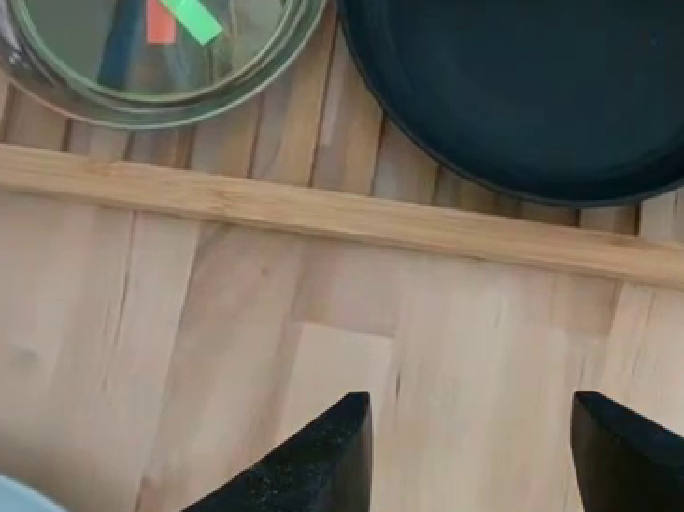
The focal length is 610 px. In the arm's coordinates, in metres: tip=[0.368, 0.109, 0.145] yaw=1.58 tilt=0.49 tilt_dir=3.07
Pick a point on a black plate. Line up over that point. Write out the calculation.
Black plate: at (578, 55)
Where the gripper would land: (430, 399)
Offset right in the picture: about 0.064 m
Offset up in the picture: about 0.150 m
Picture right, in the arm's axes = (cos(yaw), sin(yaw)) = (cos(1.58), sin(1.58)) = (-0.009, 1.000)
Picture up, in the arm's axes = (-sin(yaw), cos(yaw)) = (-1.000, -0.009)
Move = offset right * picture right + offset up * picture up = 0.064 * (-0.009, 1.000) + 0.150 * (-1.000, -0.009) = (-0.151, 0.063) m
Target = tip + move = (0.368, 0.109) + (-0.151, 0.063) = (0.217, 0.172) m
Length of the move = sqrt((-0.151)^2 + 0.063^2) = 0.164 m
Already lined up (within 0.02 m)? 0.164 >= 0.02, so no
